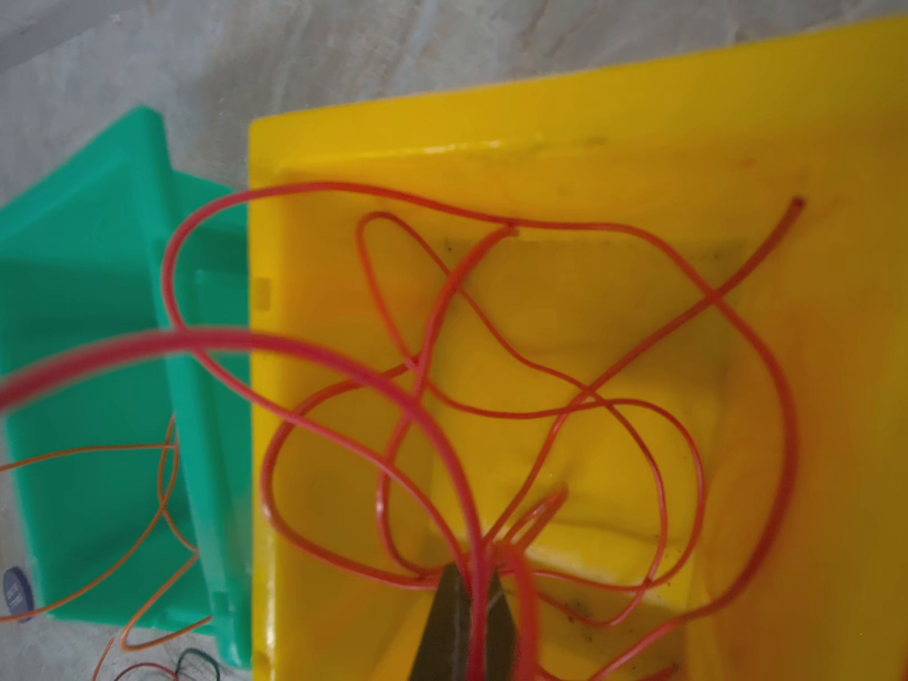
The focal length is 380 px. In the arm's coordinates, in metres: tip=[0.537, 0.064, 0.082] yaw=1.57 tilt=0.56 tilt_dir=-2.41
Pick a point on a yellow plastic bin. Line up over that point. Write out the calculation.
Yellow plastic bin: at (874, 119)
Going straight down, the gripper lands at: (525, 494)
Offset right in the picture ≈ 0.061 m
Offset up in the picture ≈ 0.080 m
Picture right, in the arm's axes = (cos(yaw), sin(yaw)) = (cos(1.57), sin(1.57)) = (0.001, 1.000)
Picture up, in the arm's axes = (-sin(yaw), cos(yaw)) = (-1.000, 0.001)
Move = offset right × picture right + offset up × picture up = 0.061 × (0.001, 1.000) + 0.080 × (-1.000, 0.001) = (-0.080, 0.061) m
Goal = tip + move = (0.537, 0.064) + (-0.080, 0.061) = (0.457, 0.125) m
Length of the move = √((-0.080)² + 0.061²) = 0.101 m
Lined up already (within 0.02 m)? 0.101 ≥ 0.02, so no
